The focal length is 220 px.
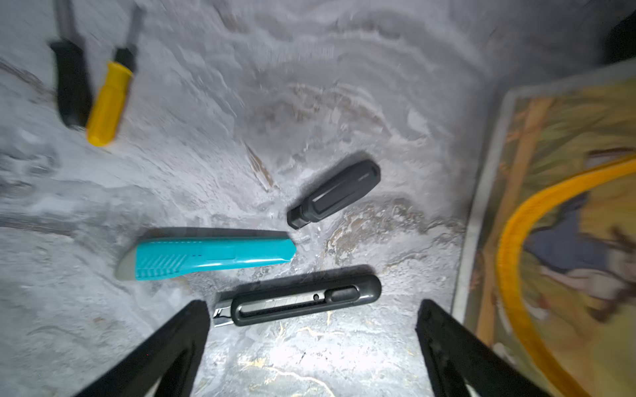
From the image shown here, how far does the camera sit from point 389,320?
0.777ft

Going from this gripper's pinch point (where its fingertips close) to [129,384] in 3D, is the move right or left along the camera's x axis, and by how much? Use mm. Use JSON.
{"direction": "left", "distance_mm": 49}

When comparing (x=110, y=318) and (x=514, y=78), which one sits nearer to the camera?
(x=110, y=318)

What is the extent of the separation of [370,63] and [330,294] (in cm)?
24.0

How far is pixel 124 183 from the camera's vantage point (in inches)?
8.26

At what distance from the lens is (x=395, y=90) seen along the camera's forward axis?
0.258m

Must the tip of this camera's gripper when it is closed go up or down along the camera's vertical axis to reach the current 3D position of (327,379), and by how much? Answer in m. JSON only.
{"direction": "down", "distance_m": 0.128}

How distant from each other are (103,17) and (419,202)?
37.1 cm

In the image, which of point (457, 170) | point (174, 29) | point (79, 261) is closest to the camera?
point (79, 261)

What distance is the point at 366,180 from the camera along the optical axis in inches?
8.99

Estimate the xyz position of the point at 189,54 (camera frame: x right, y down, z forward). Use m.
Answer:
(-0.128, -0.130, 0.227)

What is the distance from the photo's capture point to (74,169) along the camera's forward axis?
0.205 metres

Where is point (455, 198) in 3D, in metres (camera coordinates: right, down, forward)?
(0.164, 0.009, 0.258)

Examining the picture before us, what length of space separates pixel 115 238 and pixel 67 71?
0.145 metres

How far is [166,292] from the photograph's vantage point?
0.208 metres

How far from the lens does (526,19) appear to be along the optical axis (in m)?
0.293

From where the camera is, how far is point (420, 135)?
0.258 m

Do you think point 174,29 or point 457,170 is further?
point 457,170

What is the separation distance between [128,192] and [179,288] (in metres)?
0.098

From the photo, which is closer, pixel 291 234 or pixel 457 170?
pixel 291 234

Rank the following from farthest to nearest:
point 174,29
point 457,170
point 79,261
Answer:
point 457,170
point 174,29
point 79,261

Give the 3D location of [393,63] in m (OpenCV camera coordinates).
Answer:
(0.092, -0.139, 0.260)

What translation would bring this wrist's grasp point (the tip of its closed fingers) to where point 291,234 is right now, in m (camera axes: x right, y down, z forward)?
(-0.023, -0.008, 0.134)

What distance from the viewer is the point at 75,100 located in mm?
196

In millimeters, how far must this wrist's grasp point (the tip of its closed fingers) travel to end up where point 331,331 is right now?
159

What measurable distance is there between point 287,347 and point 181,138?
0.722 ft

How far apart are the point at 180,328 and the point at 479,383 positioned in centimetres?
9.7
